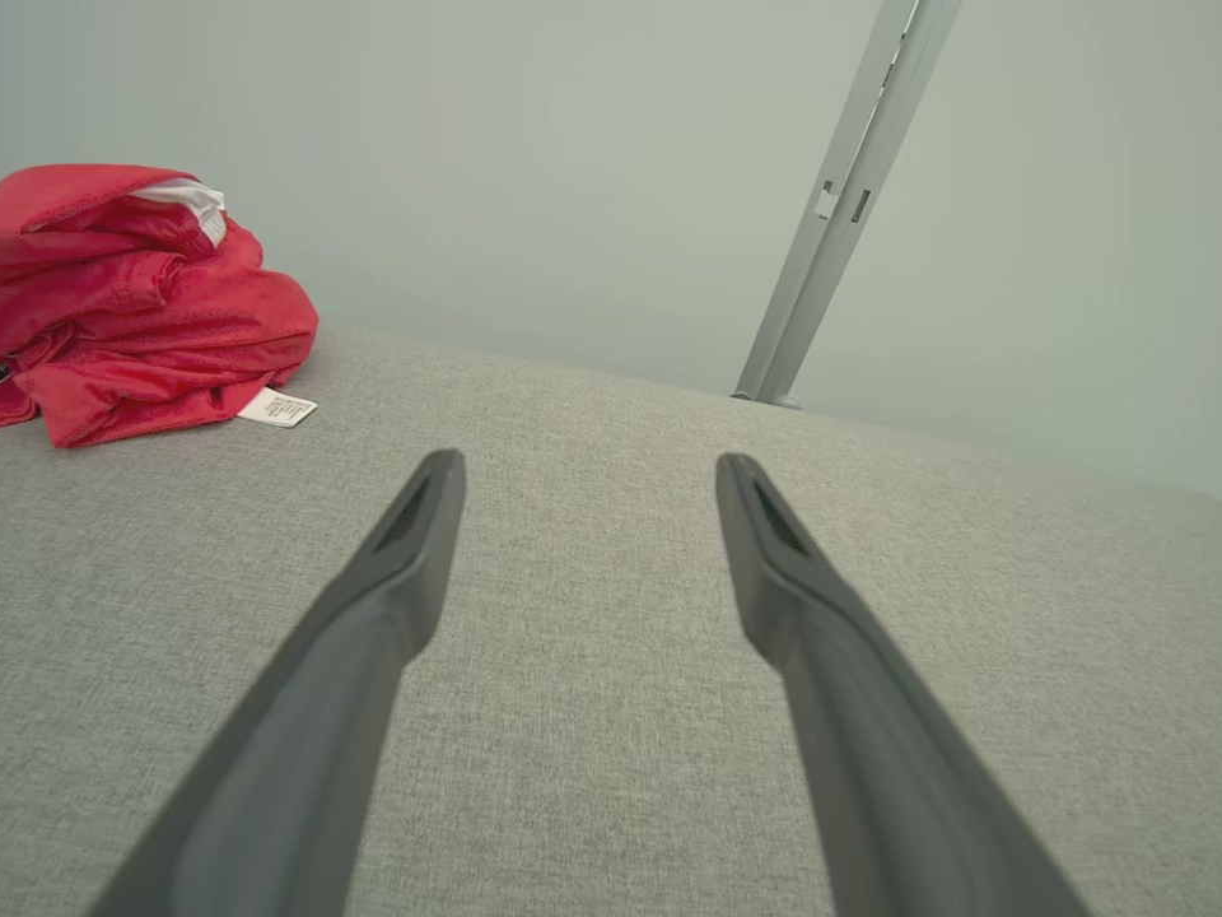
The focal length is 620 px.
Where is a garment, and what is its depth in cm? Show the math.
Location: (85, 303)
Edge pixels: (96, 166), (102, 441)
Size in pixels = sqrt((102 - 96)^2 + (441 - 166)^2) = 275 px
True size ≈ 12.5 cm
Distance = focal length * true size / size in pixels = 620 * 12.5 / 275 = 28.2 cm
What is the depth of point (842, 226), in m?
0.697
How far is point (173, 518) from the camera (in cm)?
26.0
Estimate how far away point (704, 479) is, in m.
0.359
